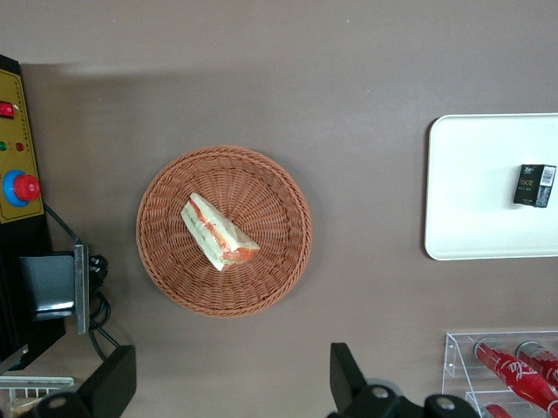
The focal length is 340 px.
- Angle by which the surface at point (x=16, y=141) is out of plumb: 3°
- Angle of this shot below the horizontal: 82°
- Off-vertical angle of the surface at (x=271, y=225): 88°
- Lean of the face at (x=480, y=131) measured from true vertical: 90°
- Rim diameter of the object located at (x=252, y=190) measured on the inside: 274 millimeters
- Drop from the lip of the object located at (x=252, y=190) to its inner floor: 45 millimeters
